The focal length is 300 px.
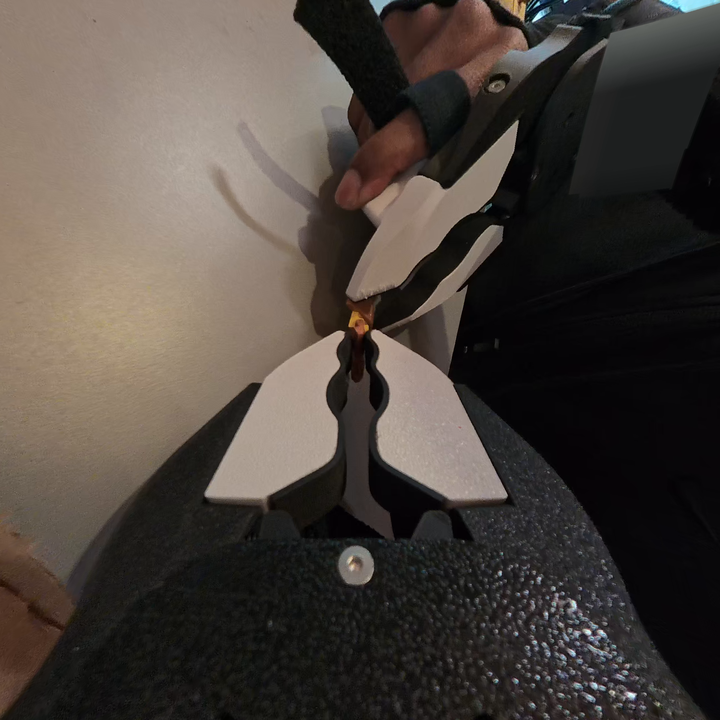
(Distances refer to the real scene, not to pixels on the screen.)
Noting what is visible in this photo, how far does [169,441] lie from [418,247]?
11.8cm

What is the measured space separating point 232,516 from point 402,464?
3.7 cm

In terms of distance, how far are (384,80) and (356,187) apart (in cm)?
4.2

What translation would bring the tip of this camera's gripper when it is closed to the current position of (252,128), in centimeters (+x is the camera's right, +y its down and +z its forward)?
(-5.3, -10.5, 0.8)

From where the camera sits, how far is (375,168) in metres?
0.13

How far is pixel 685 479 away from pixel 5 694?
264 mm

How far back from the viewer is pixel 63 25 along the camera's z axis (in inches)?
4.12

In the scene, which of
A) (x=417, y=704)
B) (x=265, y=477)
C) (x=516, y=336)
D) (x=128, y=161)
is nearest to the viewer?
(x=417, y=704)

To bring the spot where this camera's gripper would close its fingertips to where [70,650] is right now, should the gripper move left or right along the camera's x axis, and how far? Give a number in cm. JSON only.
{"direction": "left", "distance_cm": 4.1}

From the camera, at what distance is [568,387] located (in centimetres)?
20.1

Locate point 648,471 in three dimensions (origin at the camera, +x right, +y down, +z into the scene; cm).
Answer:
(16.1, 6.2, 16.9)

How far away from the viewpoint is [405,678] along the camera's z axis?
0.04m

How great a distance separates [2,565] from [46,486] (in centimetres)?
2.2

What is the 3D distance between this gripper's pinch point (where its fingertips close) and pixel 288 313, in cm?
3.5

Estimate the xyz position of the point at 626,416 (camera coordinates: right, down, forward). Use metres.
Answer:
(0.158, 0.034, 0.179)

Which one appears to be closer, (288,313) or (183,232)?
(183,232)

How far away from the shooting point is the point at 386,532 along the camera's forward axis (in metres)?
0.16

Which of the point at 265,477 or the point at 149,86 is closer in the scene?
the point at 265,477

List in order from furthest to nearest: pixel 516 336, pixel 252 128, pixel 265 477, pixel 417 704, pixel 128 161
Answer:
pixel 516 336, pixel 252 128, pixel 128 161, pixel 265 477, pixel 417 704

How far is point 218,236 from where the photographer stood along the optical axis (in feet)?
0.42

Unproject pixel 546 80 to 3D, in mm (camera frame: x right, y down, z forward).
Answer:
(69, -104, 112)

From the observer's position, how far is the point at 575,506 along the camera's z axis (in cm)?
6.2

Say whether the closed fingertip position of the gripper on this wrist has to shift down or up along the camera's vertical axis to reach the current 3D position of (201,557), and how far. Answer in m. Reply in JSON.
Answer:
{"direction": "down", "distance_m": 0.043}

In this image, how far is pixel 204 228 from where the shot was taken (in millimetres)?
125

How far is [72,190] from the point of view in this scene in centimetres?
9.7

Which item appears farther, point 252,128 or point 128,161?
point 252,128

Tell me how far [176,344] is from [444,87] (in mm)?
141
